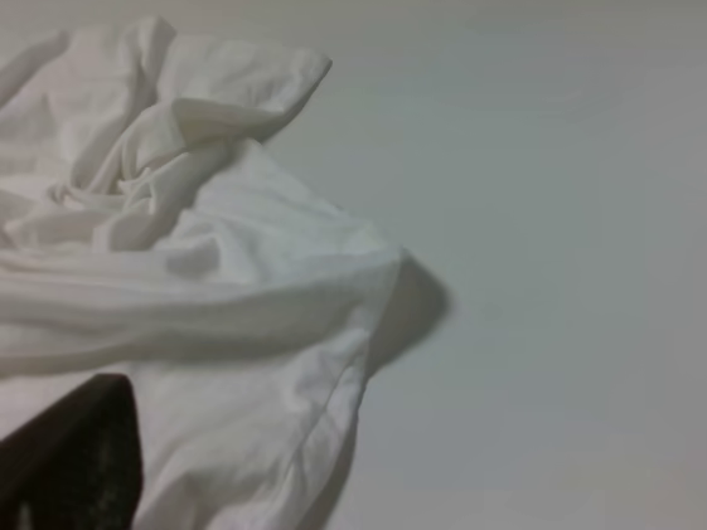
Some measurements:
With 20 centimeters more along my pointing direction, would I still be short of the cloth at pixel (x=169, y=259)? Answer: yes
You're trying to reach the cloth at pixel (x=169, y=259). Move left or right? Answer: Left, that's it.
